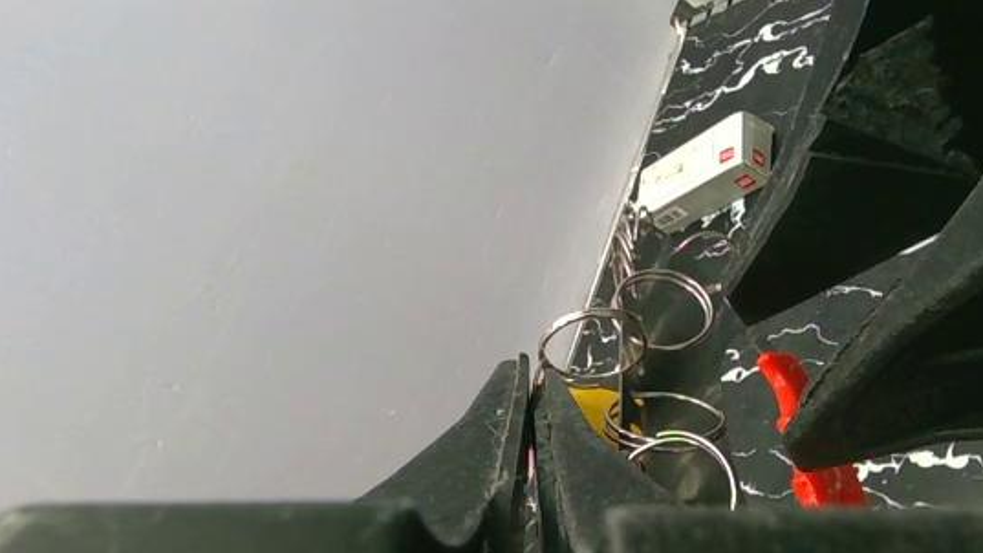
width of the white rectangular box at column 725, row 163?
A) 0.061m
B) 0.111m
A)
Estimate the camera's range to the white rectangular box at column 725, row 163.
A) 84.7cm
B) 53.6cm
B)
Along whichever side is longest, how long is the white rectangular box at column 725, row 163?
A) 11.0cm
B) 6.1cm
A)
